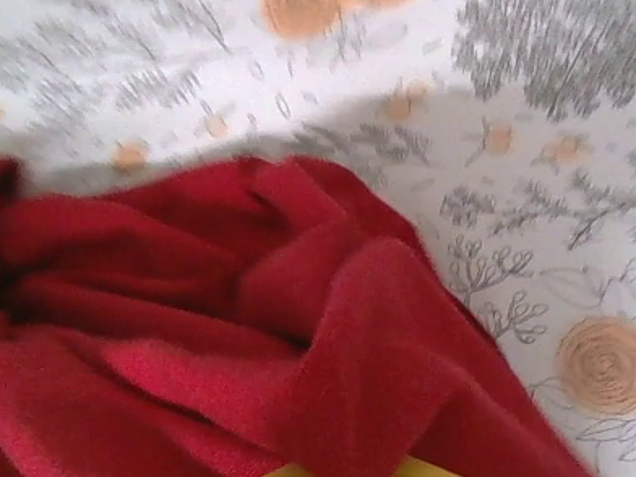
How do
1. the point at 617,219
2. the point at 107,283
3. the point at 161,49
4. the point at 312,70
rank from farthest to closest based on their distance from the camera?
1. the point at 161,49
2. the point at 312,70
3. the point at 107,283
4. the point at 617,219

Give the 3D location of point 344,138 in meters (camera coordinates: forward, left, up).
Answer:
(0.294, -0.013, 0.046)

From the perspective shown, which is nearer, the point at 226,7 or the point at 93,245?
the point at 93,245

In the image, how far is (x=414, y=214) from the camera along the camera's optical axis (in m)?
0.28

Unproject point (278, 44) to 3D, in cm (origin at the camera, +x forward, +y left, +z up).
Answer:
(31.3, 1.9, 9.5)

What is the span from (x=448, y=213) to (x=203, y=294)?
0.363ft

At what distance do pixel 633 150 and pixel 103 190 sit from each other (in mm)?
249

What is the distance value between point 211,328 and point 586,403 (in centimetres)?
15.0

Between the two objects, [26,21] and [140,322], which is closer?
[140,322]

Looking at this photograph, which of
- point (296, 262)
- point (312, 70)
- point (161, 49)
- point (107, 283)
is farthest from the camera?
point (161, 49)

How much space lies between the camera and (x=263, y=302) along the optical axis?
23.9cm

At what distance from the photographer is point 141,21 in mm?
336

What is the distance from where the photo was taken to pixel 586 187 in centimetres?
26.1

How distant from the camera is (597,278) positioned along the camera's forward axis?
9.99 inches

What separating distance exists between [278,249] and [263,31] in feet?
0.39

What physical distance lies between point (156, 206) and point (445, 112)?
5.49 inches

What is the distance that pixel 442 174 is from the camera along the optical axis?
0.28 metres

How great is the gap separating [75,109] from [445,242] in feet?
0.68

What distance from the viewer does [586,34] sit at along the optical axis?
0.895 feet

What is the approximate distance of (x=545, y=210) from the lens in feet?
0.87

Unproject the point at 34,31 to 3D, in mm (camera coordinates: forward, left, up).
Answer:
(354, 156, 114)

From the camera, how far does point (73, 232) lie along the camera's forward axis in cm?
28.6
